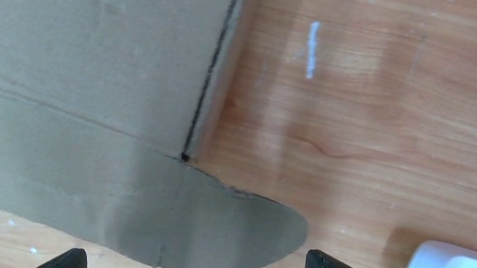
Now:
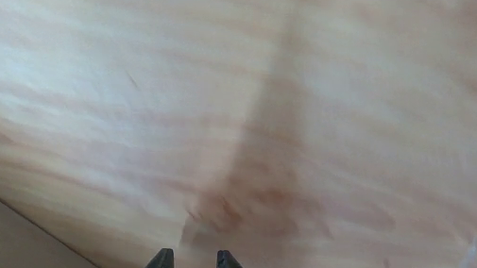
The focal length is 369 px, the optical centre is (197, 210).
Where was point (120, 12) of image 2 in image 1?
out of view
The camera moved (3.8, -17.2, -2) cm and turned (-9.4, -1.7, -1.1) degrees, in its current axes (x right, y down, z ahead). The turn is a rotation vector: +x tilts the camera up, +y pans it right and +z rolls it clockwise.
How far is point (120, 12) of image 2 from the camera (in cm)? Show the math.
Same point in image 1: out of view, so can't triangulate
Depth: about 12.6 cm
